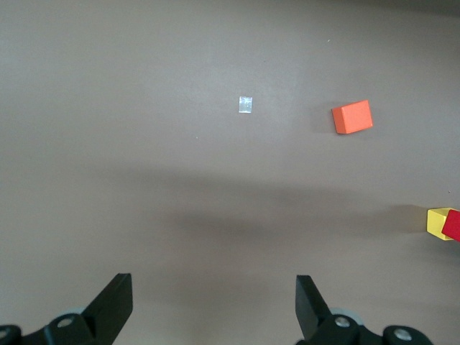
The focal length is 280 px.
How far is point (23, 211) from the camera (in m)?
0.568
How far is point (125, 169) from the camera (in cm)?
55.7
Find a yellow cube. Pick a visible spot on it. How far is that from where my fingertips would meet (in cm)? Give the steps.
Where the fingertips would meet: at (214, 280), depth ≈ 16.4 cm
Yellow cube: at (436, 215), depth ≈ 55.8 cm
Ahead = object depth - fingertip depth = 55.8 - 16.4 = 39.4 cm
Right of the fingertips ≈ 42.3 cm
Down from the fingertips ≈ 1.8 cm
Straight-line distance = √(ahead² + right² + down²) = √(39.4² + 42.3² + 1.8²) = 57.8 cm
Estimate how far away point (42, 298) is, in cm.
60.0
